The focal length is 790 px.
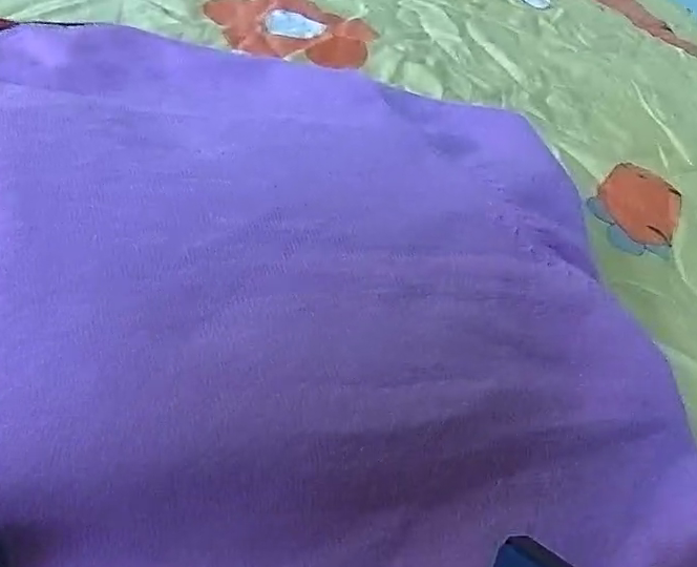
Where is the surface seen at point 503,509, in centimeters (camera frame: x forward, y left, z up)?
(18.2, -3.8, -5.4)

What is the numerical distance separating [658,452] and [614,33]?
1.456ft

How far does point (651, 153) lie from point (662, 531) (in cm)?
26.2

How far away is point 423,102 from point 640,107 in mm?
199

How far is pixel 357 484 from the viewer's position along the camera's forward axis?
17.1 centimetres

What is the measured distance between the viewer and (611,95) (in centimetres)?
44.9

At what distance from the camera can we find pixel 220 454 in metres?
0.162

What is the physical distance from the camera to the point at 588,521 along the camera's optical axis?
0.613ft

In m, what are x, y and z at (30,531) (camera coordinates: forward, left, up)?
(0.141, 0.063, -0.049)

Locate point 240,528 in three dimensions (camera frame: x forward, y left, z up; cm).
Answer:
(15.7, 2.2, -5.1)

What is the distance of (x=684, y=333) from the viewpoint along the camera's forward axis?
27.9 cm

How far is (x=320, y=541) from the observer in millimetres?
162

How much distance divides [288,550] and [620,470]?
97mm

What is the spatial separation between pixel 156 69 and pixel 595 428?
0.199 m

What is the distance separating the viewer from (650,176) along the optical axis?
14.74 inches

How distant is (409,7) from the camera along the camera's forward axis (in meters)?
0.456

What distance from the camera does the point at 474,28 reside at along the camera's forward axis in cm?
46.1

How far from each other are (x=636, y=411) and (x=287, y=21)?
271 millimetres
